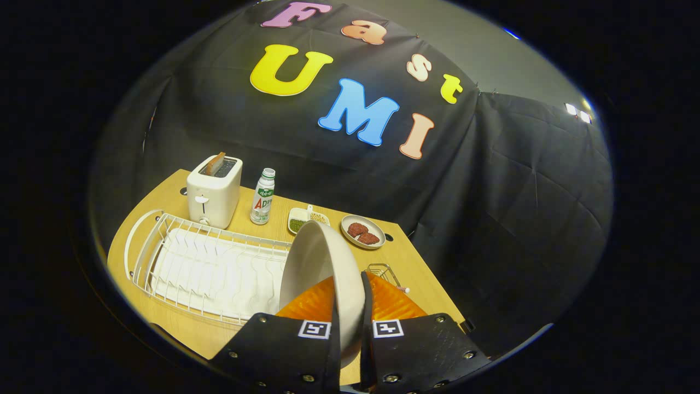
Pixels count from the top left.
Camera-wise, the wooden table seen at (415, 274) or the dish rack seen at (213, 267), which is closer? Reply in plain English. Answer: Between the wooden table seen at (415, 274) and the dish rack seen at (213, 267), the one closer to the camera is the dish rack.
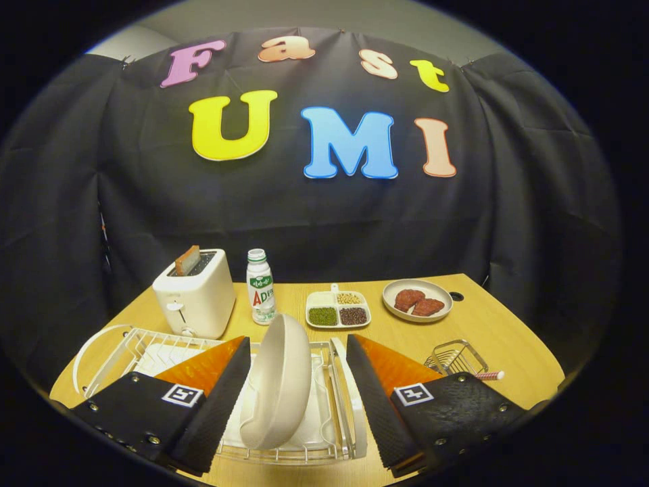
Camera-wise, the white toaster seen at (196, 302) or the small bottle seen at (261, 287), which is closer? Reply in plain English. Answer: Between the white toaster seen at (196, 302) and the small bottle seen at (261, 287), the one closer to the camera is the white toaster.
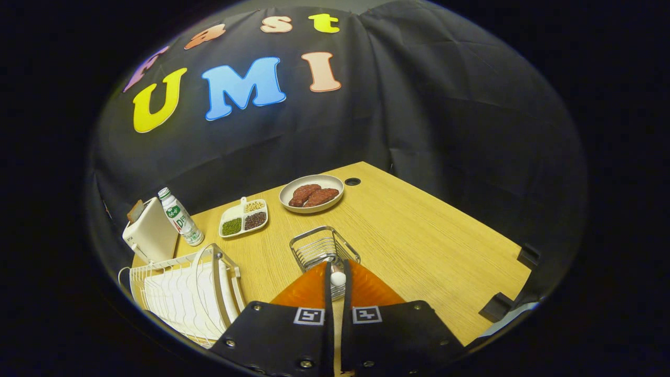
Camera-wise, pixel (466, 182) or the table seen at (419, 246), which is closer? Reply in plain English. Answer: Between pixel (466, 182) and the table seen at (419, 246), the one closer to the camera is the table seen at (419, 246).
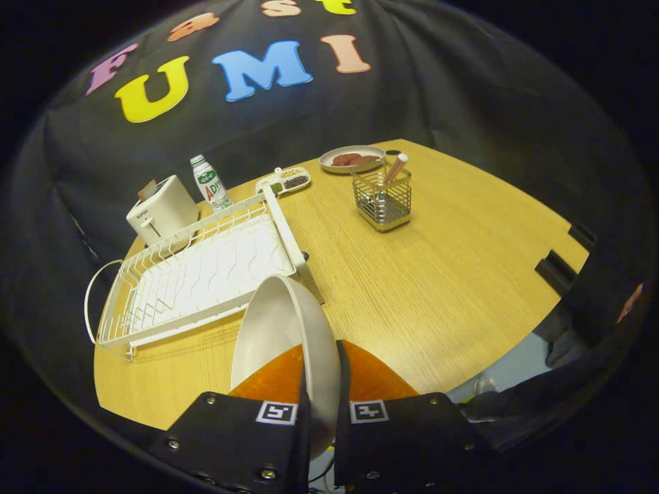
Camera-wise, the small plastic bottle seen at (210, 182) or the long divided dish seen at (284, 182), which is closer? Reply in plain English. Answer: Between the small plastic bottle seen at (210, 182) and the long divided dish seen at (284, 182), the one closer to the camera is the small plastic bottle.
